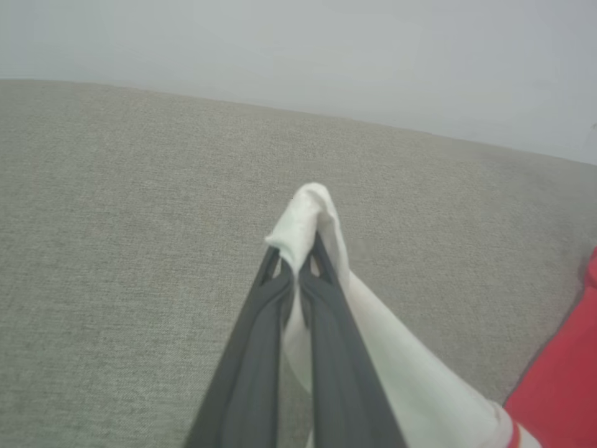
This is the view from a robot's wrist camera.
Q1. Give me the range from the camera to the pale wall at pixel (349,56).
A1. 52.7 cm

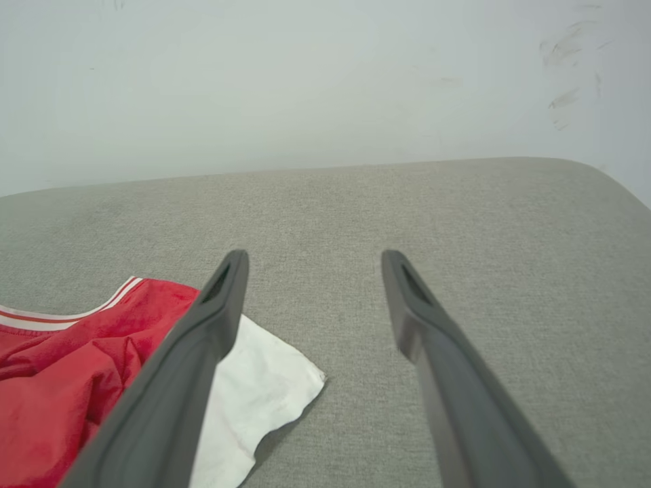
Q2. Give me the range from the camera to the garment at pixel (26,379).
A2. 22.2 cm

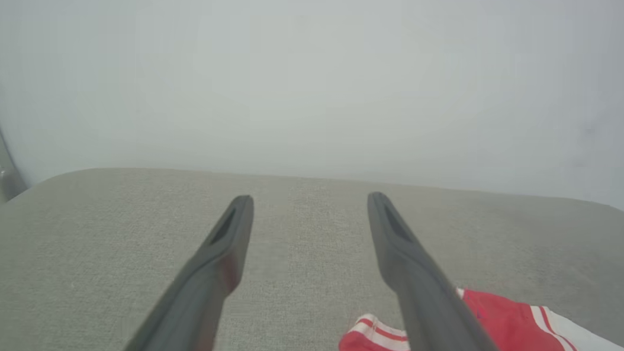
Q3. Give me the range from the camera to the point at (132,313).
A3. 25.6 cm

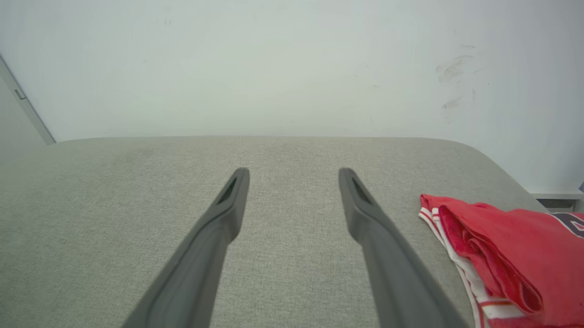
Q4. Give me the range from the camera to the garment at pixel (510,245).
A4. 19.4 cm

